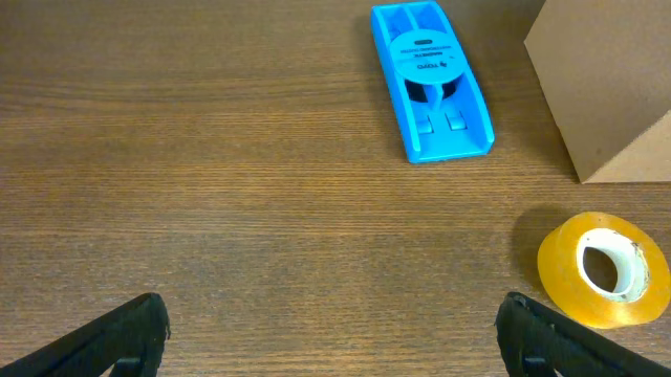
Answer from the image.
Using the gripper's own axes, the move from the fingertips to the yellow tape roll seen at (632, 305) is 5.5 inches right, 1.8 inches down and 1.9 inches forward.
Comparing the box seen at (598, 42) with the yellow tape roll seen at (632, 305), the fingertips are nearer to the yellow tape roll.
